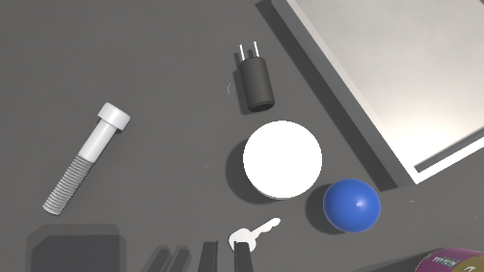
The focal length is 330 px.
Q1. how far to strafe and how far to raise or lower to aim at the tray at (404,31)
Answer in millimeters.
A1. right 151 and up 97

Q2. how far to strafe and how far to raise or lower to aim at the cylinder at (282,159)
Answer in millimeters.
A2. right 41 and up 12

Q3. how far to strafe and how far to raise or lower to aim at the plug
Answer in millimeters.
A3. right 24 and up 58

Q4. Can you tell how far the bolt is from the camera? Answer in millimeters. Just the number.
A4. 282

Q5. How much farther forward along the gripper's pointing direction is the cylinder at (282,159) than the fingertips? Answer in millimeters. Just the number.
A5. 85

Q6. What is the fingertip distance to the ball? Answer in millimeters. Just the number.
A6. 105

